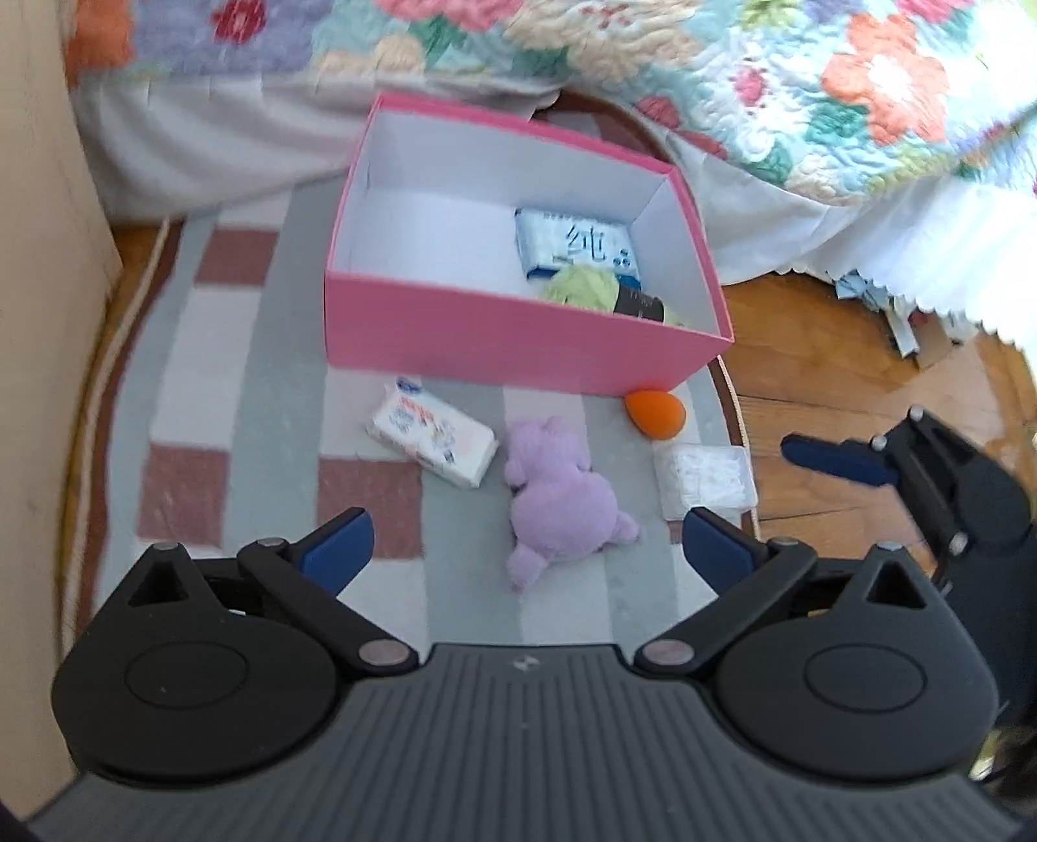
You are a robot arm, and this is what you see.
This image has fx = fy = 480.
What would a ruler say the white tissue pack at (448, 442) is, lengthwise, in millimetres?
I'd put the white tissue pack at (448, 442) at 82 mm.

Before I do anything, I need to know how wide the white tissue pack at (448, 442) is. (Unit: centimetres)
I'd say 5 cm.

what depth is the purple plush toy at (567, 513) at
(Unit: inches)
I'd estimate 12 in.

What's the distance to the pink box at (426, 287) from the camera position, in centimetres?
It's roughly 26 cm from the lens.

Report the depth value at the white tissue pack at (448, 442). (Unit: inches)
Somewhere near 13 in.

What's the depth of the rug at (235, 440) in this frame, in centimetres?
29 cm.

